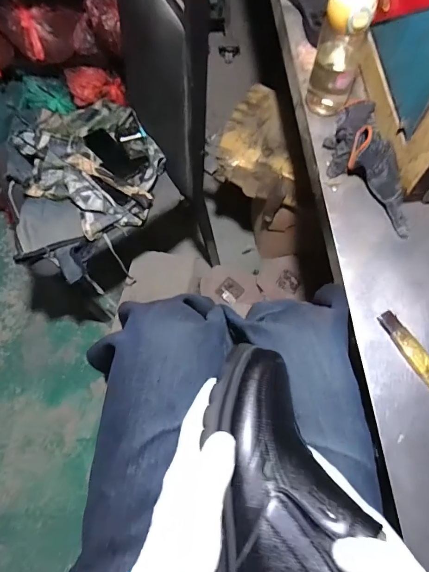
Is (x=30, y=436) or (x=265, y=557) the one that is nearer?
(x=265, y=557)

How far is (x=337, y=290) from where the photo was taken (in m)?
0.562

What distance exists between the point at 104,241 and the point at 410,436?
0.756 metres

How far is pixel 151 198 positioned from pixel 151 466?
68.0cm

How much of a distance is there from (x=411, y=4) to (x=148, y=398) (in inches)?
25.52

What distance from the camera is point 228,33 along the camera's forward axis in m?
1.844

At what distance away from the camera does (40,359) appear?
123.5 centimetres

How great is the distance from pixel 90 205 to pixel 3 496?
92.1 cm

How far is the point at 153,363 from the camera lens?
15.69 inches

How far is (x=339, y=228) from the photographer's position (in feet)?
1.989

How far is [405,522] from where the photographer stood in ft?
1.428

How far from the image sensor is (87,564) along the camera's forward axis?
0.352 meters

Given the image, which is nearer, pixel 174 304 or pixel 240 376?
pixel 240 376

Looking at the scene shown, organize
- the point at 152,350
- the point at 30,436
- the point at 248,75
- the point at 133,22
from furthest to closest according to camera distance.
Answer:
the point at 248,75 → the point at 30,436 → the point at 133,22 → the point at 152,350

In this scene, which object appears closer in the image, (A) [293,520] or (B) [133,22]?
(A) [293,520]

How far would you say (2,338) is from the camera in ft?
4.169

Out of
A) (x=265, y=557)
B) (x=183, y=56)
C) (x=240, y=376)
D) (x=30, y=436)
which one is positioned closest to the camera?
(x=265, y=557)

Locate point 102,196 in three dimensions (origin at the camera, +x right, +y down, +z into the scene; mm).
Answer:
(-268, -213, 903)

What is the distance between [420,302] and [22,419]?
119.8 cm

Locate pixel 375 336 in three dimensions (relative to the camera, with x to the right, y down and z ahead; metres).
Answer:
(0.241, 0.076, 0.523)

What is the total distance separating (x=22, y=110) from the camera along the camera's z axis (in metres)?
1.390

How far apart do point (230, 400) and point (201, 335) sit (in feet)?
0.358

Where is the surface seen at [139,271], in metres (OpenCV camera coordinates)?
(-0.228, -0.042, 1.125)
